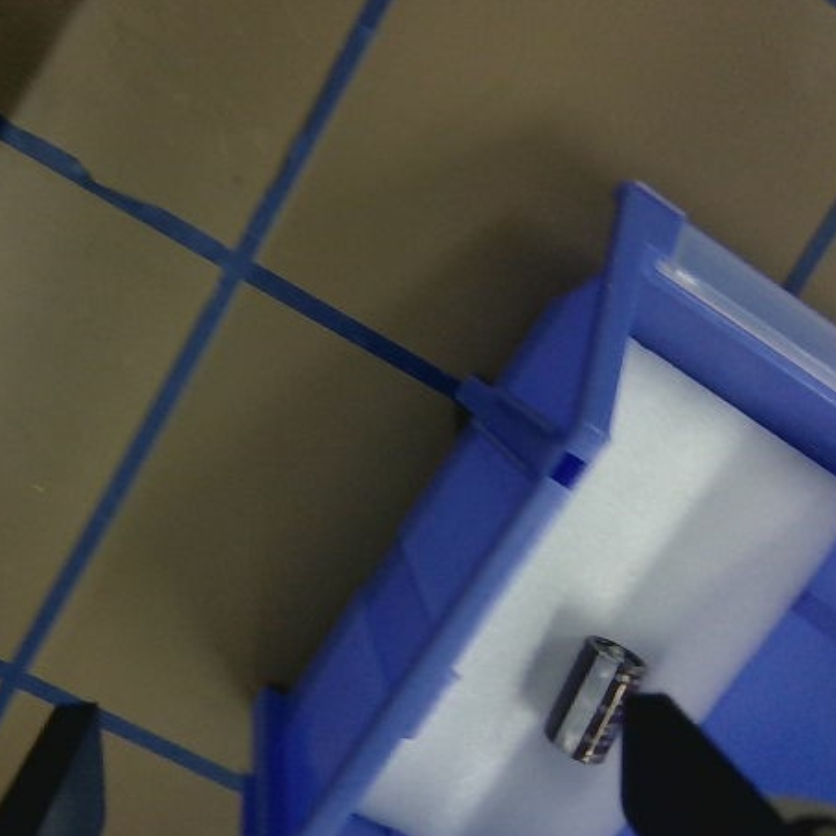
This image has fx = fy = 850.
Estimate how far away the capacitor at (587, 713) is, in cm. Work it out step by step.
True size ≈ 5.8 cm
Opposite edges: (569, 753), (621, 645)
Size in the image = √((621 − 569)² + (753 − 645)²) = 120 px
Distance = focal length × true size / size in the image = 850 × 5.8 / 120 = 41.1 cm
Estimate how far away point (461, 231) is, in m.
0.376
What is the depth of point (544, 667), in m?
0.413
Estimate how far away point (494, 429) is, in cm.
34.2
